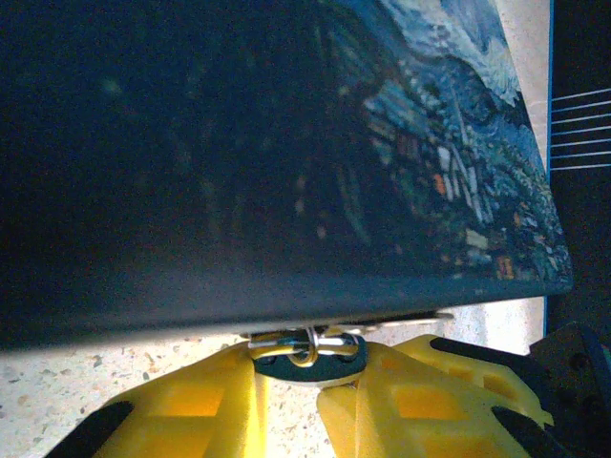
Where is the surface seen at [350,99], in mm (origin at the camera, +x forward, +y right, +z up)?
(59, 7, 20)

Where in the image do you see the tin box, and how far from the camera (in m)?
[286,153], 0.049 m

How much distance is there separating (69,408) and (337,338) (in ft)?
0.281

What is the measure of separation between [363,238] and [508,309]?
42.5 centimetres

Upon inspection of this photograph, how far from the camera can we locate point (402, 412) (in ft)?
0.226

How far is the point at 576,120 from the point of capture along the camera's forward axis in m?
0.569

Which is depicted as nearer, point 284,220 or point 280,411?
point 284,220

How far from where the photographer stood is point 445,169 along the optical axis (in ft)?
0.243

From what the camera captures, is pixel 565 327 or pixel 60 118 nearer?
pixel 60 118

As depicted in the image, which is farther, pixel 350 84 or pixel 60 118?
pixel 350 84

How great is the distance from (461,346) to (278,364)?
0.256ft

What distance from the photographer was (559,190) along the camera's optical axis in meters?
0.581

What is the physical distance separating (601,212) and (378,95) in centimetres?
64.0

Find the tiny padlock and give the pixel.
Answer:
[311,365]

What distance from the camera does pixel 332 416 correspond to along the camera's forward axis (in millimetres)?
119

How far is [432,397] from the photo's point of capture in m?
0.070

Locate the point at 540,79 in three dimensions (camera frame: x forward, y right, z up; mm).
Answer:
(502, 322, 204)

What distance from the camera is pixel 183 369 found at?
7.6 cm

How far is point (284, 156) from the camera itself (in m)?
0.049
